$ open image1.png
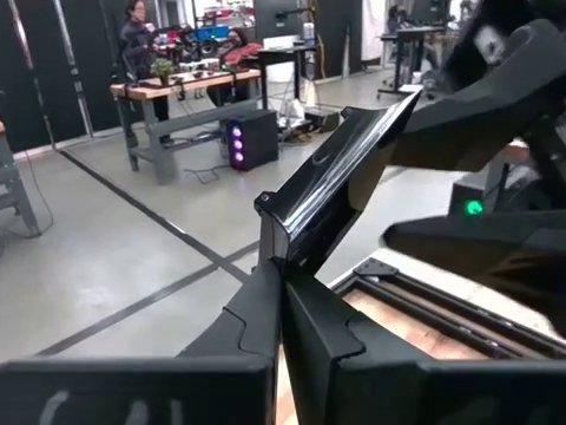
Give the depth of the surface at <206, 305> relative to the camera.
1.94 metres.
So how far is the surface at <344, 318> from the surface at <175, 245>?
2.52 metres.
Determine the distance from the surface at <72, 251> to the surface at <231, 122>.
1.75 metres.
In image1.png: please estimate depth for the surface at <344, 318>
0.07 metres.
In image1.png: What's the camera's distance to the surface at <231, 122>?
3.45 metres.
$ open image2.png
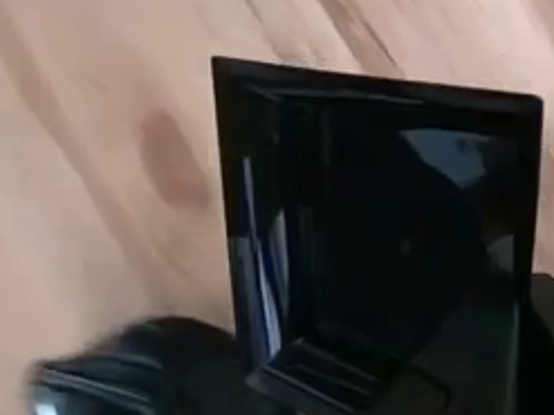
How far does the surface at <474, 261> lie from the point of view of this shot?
0.11 metres.
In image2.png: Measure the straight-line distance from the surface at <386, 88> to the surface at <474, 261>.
0.03 metres.
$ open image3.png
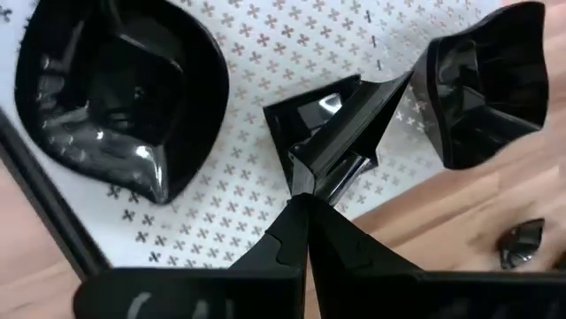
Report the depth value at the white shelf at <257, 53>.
0.17 metres.
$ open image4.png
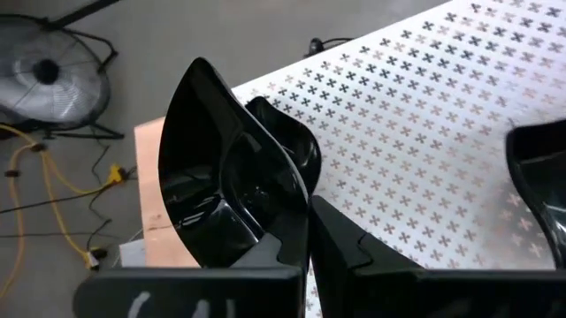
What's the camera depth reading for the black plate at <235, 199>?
0.14 metres.
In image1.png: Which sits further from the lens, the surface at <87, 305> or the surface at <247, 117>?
The surface at <247, 117>.
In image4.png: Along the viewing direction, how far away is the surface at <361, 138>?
0.22 metres.
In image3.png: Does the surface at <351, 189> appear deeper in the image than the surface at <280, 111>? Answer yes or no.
Yes.
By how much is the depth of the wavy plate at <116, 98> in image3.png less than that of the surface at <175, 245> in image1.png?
2.35 metres.
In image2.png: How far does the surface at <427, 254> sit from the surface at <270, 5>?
0.11 metres.
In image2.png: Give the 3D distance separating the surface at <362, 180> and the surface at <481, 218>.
0.02 metres.
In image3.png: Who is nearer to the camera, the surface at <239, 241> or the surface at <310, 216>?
The surface at <310, 216>.
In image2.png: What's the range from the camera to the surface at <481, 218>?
0.10 metres.
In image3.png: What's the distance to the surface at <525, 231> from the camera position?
0.48 metres.
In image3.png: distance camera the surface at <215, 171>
0.18 metres.
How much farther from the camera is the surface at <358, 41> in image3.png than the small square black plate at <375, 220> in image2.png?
0.07 metres.
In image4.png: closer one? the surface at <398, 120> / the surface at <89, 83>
The surface at <398, 120>.
